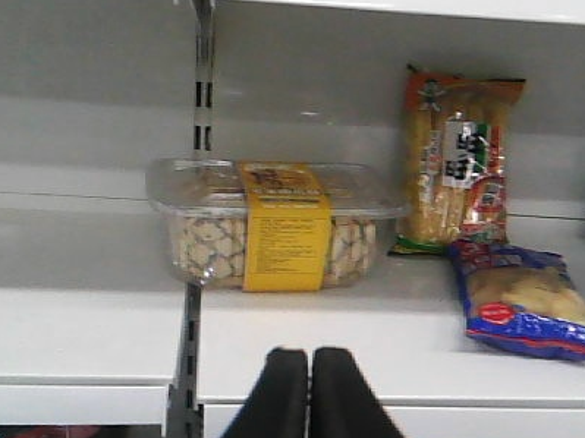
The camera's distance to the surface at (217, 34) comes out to 77.5 centimetres.
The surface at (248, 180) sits 67.1 centimetres from the camera.
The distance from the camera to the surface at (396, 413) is 52.0 centimetres.
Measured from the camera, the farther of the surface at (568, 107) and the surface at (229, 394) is the surface at (568, 107).
